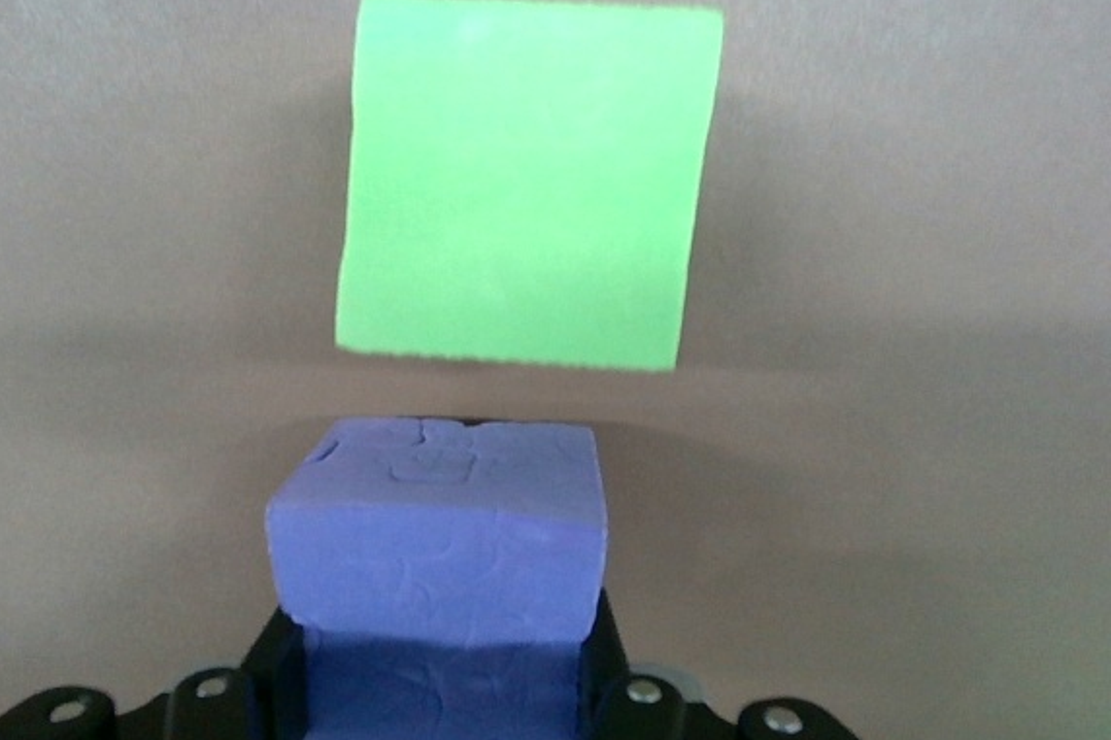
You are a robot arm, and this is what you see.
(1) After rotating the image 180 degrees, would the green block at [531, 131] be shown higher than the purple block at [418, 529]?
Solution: No
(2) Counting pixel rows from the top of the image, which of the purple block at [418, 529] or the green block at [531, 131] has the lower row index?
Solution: The green block
